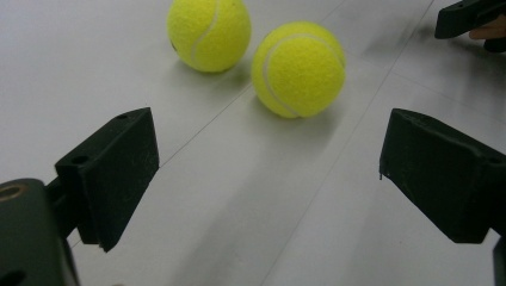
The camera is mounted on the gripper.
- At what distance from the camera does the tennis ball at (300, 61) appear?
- 6.2 inches.
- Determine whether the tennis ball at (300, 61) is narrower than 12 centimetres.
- Yes.
